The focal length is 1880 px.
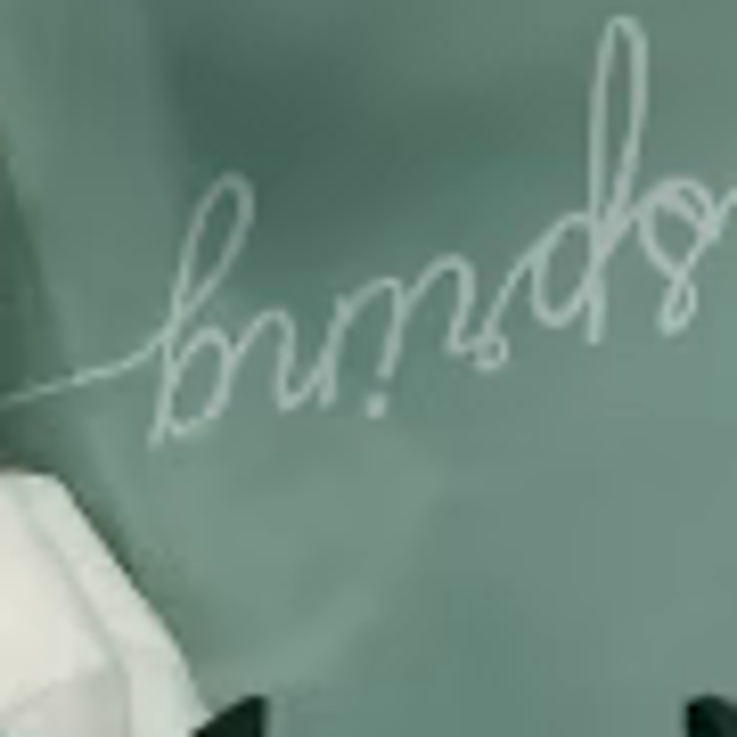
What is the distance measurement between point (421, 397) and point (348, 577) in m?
0.032

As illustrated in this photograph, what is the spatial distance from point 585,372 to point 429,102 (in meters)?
0.047

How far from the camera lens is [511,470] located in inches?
11.28

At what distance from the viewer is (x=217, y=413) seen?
0.304m

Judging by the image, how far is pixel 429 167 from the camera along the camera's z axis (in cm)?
28.3

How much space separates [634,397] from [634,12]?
56 mm

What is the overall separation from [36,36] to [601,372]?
107mm

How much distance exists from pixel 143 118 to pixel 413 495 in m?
0.074

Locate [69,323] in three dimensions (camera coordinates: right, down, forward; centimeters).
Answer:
(-4.9, -0.7, 31.2)

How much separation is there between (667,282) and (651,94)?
0.090 ft

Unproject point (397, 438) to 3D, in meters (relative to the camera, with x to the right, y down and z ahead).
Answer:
(0.005, 0.011, 0.293)

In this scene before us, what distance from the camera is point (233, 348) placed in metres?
0.301

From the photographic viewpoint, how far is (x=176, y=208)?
30.2 cm

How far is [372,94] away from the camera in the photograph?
28.5 centimetres

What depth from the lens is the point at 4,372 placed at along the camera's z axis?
1.046ft

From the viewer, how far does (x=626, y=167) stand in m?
0.271

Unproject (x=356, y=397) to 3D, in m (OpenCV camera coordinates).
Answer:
(-0.002, 0.005, 0.294)

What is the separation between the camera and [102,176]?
0.306 m
